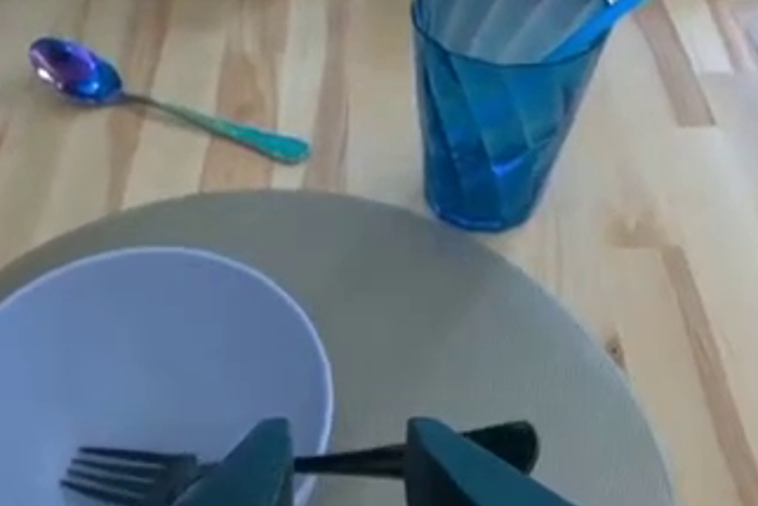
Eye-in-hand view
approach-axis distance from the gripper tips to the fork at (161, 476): 0.173 metres
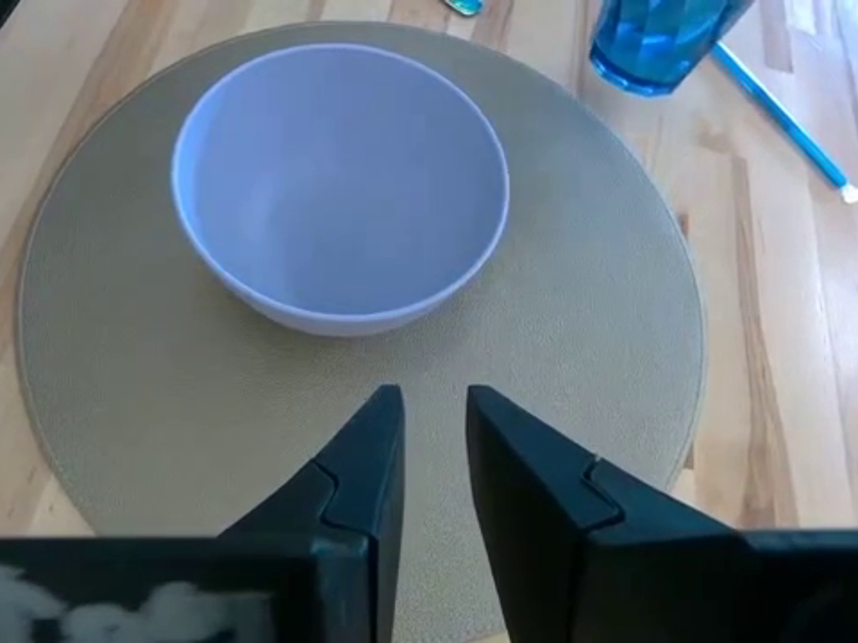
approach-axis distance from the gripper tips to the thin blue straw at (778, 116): 0.339 metres
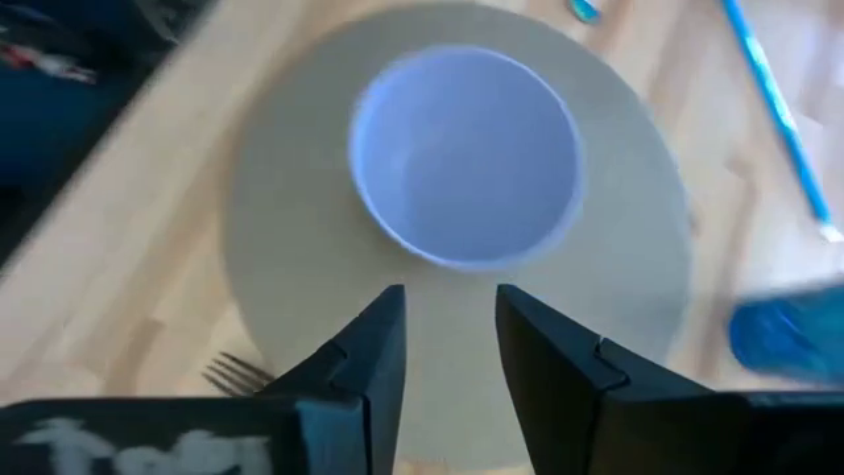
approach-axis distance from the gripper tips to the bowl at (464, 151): 0.240 metres
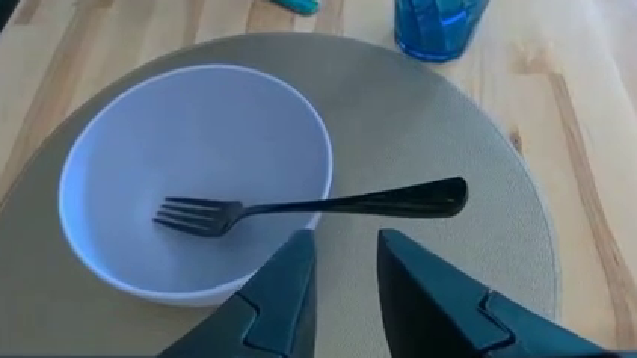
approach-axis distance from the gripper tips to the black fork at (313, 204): 0.135 metres
